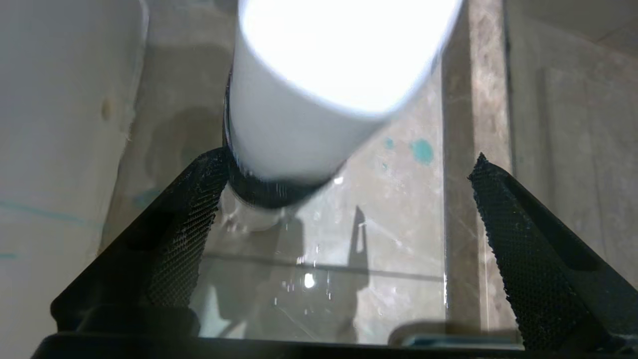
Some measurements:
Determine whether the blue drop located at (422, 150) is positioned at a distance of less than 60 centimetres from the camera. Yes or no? Yes.
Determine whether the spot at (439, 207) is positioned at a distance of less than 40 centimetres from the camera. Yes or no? Yes.
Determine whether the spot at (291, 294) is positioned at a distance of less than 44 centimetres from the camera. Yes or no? Yes.
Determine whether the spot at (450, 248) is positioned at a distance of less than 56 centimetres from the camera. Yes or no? Yes.
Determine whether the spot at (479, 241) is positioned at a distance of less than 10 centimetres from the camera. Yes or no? No.
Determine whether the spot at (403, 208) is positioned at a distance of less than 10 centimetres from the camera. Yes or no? No.
